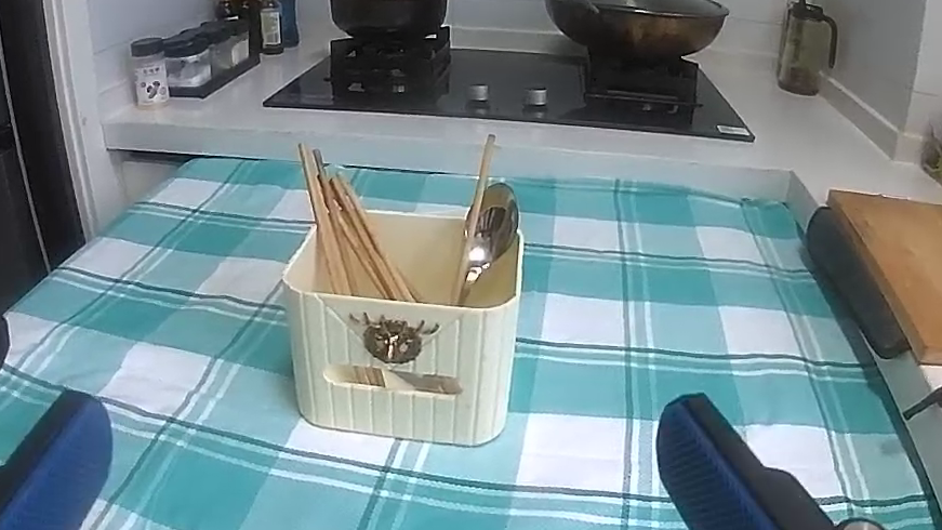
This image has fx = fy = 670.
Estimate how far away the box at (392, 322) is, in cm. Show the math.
Actual span ≈ 14.8 cm
Opposite edges: (288, 310), (513, 336)
Apparent span = √((513 - 288)² + (336 - 310)²) = 226 px
Distance from the camera = focal length × actual span / apparent span = 670 × 14.8 / 226 = 43.9 cm
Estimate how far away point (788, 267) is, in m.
0.637
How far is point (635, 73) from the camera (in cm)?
99.0
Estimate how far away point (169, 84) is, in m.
1.043
